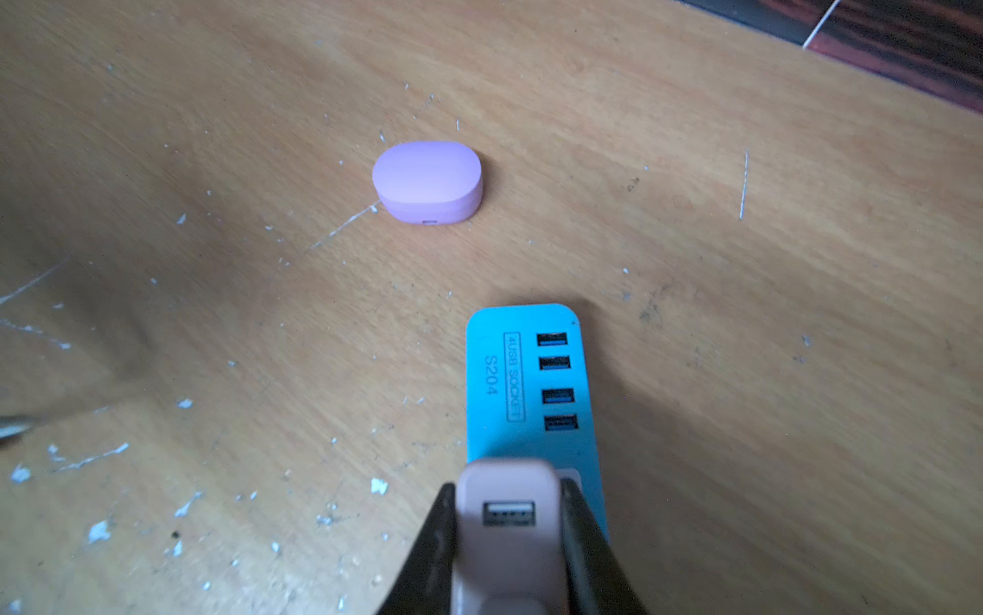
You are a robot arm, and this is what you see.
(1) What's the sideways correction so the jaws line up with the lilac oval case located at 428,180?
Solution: Close to 1.5 inches left.
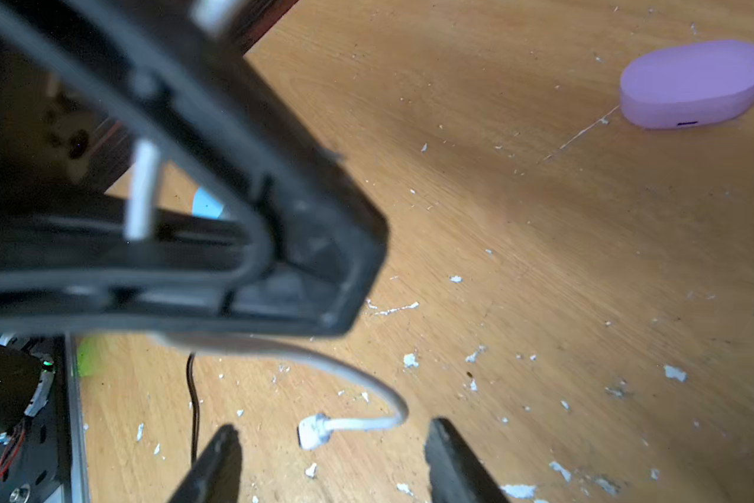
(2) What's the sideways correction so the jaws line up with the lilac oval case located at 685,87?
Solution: Close to 7.4 inches right.
